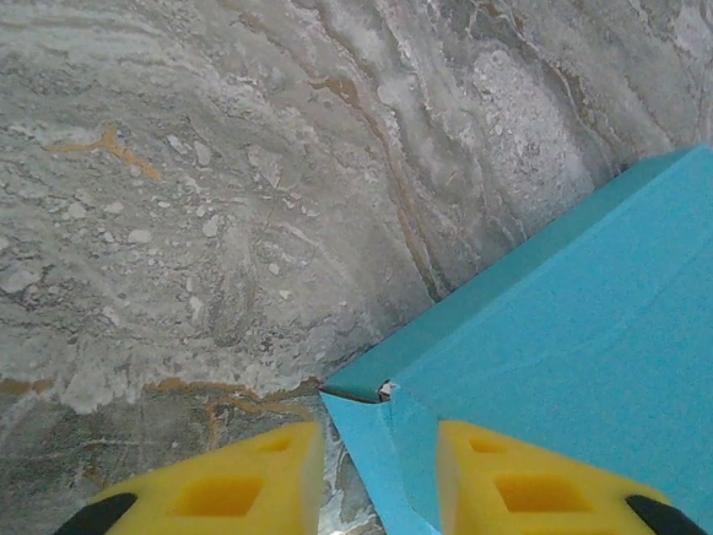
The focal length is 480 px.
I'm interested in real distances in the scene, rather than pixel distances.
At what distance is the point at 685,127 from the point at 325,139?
0.780 feet

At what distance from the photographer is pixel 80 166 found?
0.325 feet

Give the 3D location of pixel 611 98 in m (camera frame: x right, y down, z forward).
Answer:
(0.119, -0.079, 0.219)

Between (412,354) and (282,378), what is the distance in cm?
3.3

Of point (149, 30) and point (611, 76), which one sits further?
point (611, 76)

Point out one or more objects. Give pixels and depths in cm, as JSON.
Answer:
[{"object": "paper box", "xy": [588, 377], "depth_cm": 12.3}]

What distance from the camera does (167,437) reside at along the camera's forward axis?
106 mm

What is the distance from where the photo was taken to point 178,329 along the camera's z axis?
0.354 feet

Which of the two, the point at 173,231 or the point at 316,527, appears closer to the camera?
the point at 316,527

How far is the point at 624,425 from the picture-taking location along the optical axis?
0.381 ft

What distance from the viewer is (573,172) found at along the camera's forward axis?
0.649 ft

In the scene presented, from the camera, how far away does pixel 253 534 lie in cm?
5.5

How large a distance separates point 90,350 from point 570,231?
149mm

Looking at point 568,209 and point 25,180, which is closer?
point 25,180

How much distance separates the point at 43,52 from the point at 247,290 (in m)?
0.06

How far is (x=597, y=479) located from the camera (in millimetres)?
65

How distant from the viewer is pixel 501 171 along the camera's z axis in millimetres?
172

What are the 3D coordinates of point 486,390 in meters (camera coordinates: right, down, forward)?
(0.031, 0.030, 0.115)
